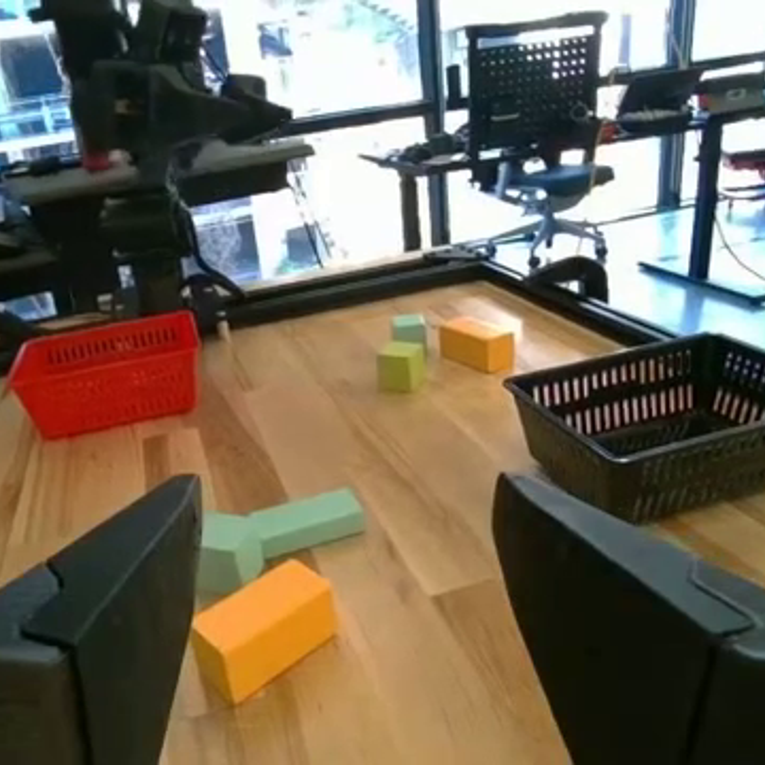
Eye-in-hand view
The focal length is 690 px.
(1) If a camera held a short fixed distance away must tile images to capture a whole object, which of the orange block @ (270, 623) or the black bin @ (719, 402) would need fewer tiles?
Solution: the orange block
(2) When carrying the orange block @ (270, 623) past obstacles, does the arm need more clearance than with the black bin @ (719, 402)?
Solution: no
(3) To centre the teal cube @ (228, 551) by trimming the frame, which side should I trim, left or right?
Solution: right
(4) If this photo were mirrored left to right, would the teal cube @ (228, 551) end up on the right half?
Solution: yes
